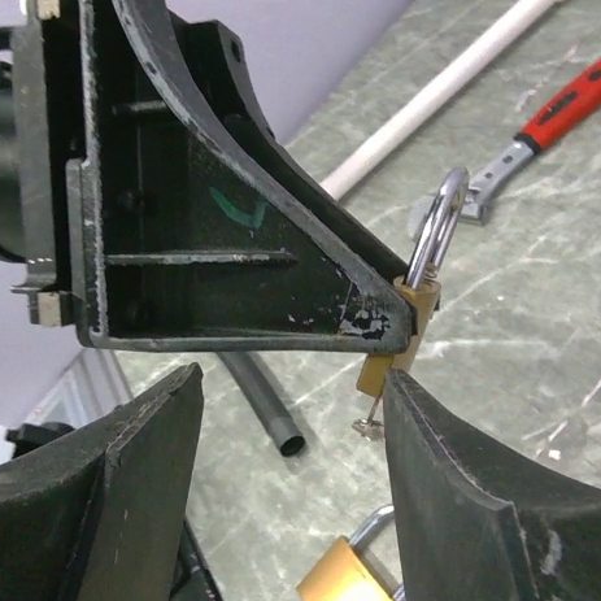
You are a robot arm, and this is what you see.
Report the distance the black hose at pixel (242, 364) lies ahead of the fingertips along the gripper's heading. About 22.3 cm
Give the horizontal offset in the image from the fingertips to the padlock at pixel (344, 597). 2.8 cm to the right
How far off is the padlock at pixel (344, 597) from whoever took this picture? About 37.1 cm
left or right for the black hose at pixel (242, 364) Left
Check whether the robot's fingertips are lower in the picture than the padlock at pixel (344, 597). No
